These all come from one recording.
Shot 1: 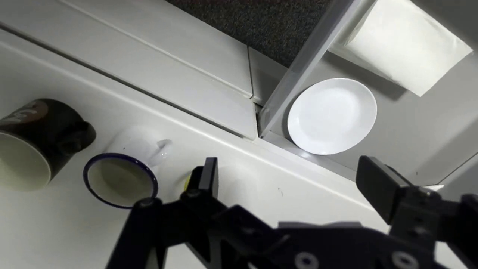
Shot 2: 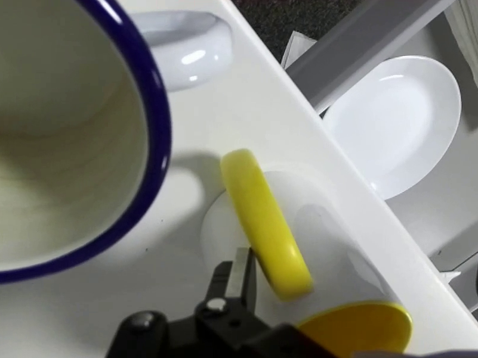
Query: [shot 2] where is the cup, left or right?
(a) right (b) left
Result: b
